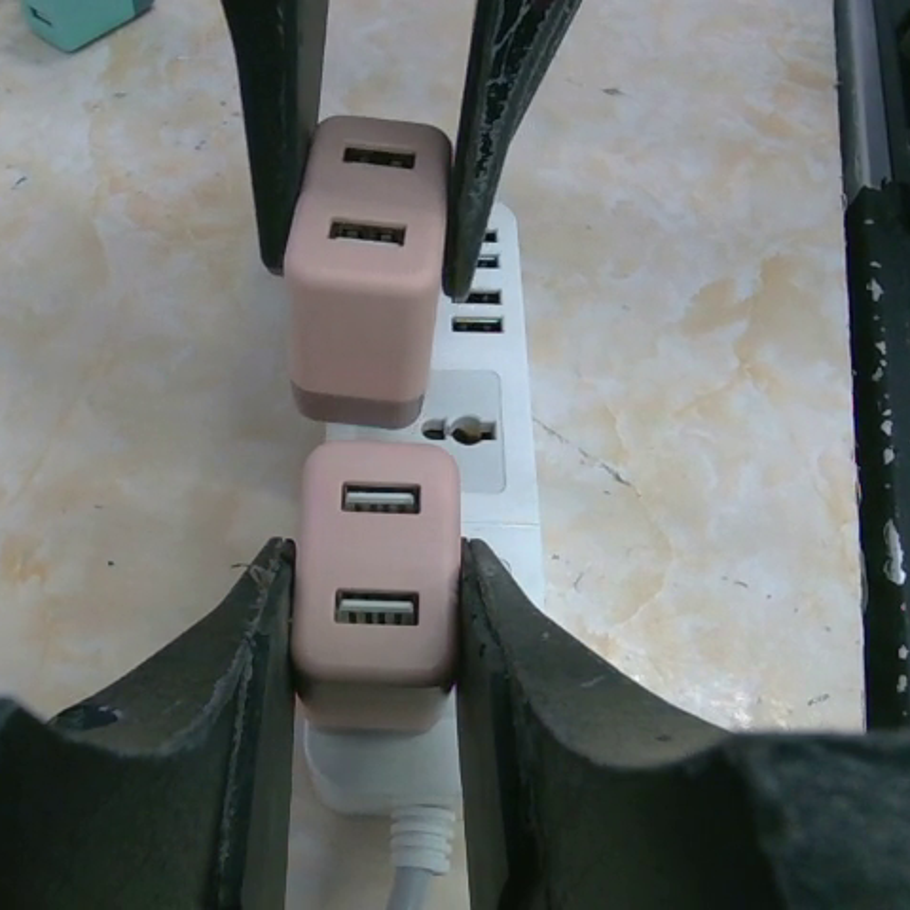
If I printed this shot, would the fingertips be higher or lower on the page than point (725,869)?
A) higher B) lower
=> A
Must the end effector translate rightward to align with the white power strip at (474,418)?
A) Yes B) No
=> A
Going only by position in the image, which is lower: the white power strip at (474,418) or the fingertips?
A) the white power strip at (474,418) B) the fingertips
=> B
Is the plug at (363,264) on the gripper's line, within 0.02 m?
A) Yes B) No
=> B
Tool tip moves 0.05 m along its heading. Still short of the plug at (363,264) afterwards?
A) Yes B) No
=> B
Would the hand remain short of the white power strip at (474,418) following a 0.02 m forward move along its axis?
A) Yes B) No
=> A
